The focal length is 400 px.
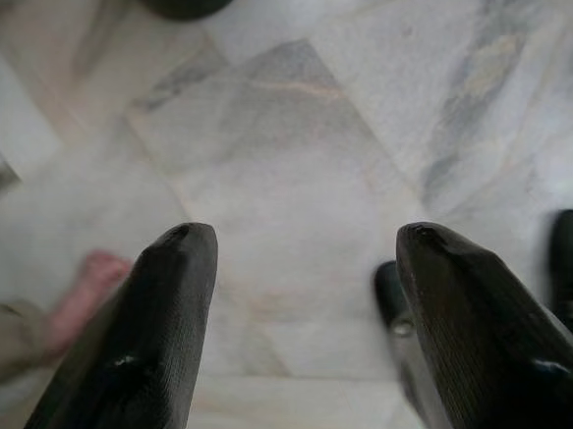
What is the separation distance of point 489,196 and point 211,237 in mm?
613

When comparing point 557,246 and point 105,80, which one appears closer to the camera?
point 557,246

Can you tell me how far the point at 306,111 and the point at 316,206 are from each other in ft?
0.511

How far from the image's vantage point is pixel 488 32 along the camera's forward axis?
0.614 m

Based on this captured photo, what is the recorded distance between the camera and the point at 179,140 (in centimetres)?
67.4

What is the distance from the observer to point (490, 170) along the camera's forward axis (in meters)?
0.616

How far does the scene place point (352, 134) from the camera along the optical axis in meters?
0.640

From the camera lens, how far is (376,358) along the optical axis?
64.1 centimetres

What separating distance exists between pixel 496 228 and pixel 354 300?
0.245 m

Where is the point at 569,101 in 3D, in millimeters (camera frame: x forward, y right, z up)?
(603, 424, 170)

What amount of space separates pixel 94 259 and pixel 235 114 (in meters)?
0.359

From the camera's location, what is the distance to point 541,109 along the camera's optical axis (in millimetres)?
607

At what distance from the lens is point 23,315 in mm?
584

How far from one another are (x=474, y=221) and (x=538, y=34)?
0.298 m

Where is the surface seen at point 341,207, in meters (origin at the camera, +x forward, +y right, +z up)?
(0.643, 0.087, 0.011)

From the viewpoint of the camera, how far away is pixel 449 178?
0.623 meters

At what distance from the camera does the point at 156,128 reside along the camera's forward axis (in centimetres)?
68.1

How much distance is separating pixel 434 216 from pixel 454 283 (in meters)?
0.591

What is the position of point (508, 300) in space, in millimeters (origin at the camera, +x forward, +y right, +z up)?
(64, 35, -14)
